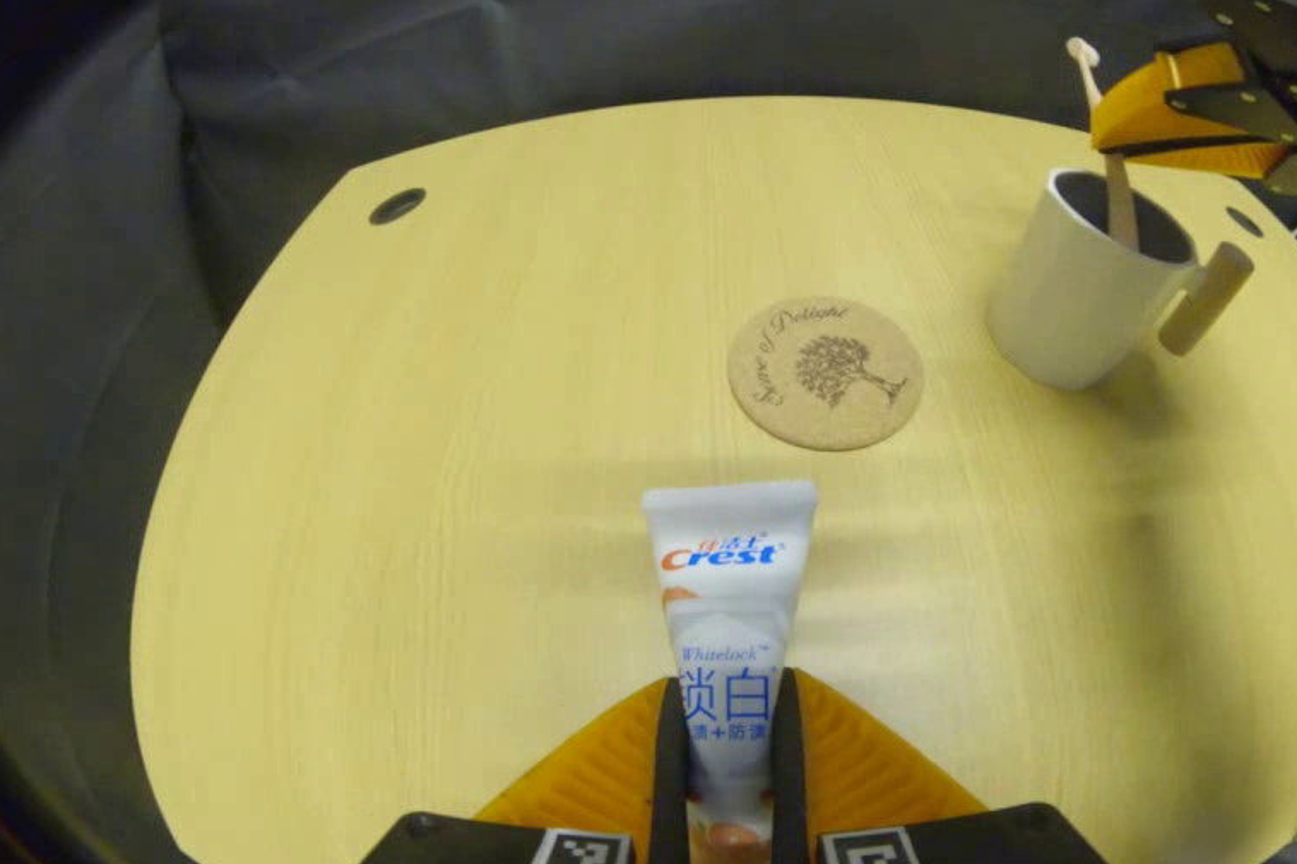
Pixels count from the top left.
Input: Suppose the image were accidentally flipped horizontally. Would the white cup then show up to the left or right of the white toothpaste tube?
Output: left
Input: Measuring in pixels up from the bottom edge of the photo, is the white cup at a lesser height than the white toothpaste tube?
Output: no
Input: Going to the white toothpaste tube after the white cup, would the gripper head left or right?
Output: left
